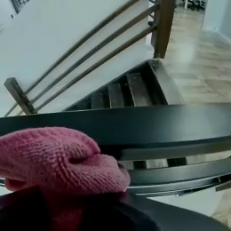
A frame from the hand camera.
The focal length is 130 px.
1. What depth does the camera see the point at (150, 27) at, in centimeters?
141.2 centimeters
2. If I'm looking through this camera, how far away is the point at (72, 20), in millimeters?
1234 millimeters
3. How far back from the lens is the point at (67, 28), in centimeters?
128.0 centimeters
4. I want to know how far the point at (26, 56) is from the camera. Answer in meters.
1.419 meters
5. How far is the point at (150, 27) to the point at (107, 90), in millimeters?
944 millimeters
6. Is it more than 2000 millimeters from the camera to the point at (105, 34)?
no
